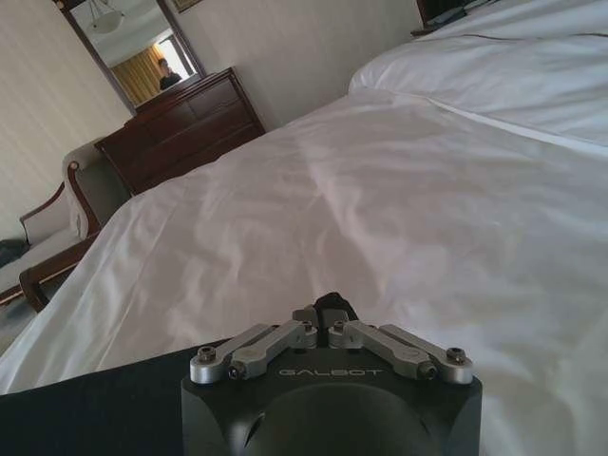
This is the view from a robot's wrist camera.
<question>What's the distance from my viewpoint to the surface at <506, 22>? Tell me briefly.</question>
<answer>Roughly 78.9 cm from the viewpoint.</answer>
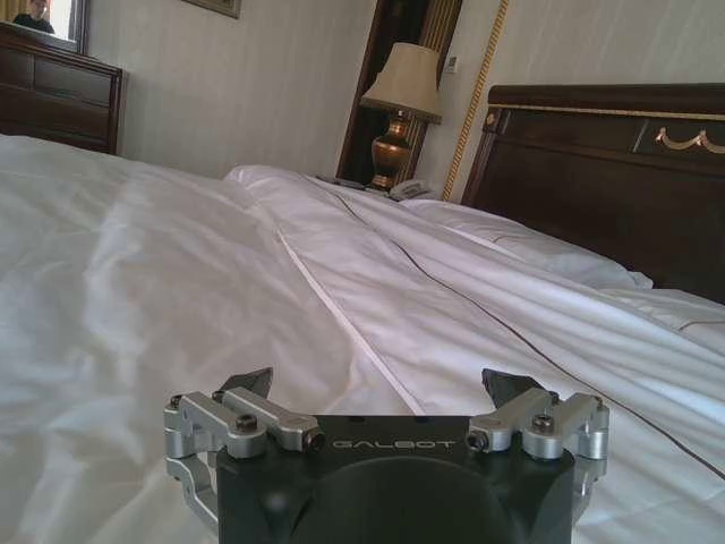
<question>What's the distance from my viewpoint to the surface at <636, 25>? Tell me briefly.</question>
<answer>Roughly 142.7 cm from the viewpoint.</answer>
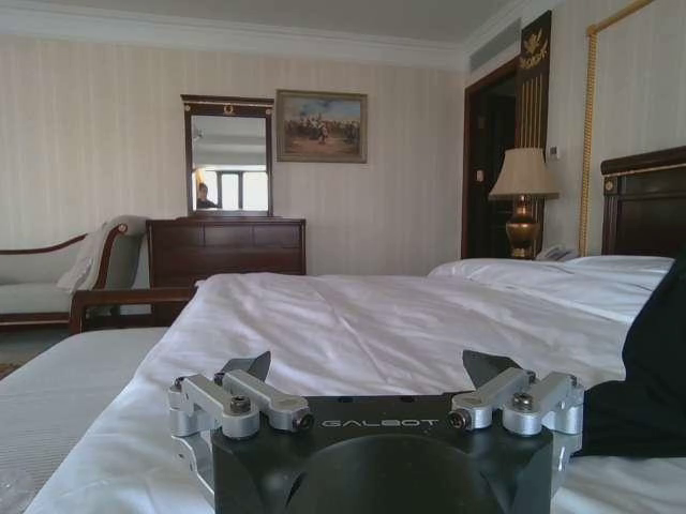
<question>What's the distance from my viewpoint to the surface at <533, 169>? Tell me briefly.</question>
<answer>Roughly 266.5 cm from the viewpoint.</answer>
